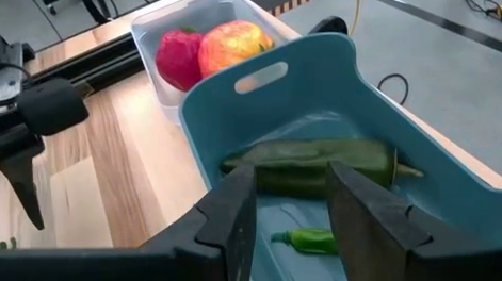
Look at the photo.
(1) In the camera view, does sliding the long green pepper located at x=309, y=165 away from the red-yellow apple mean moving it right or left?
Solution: right
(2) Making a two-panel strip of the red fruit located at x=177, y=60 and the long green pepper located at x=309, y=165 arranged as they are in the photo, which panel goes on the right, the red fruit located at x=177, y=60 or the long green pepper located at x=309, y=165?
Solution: the long green pepper
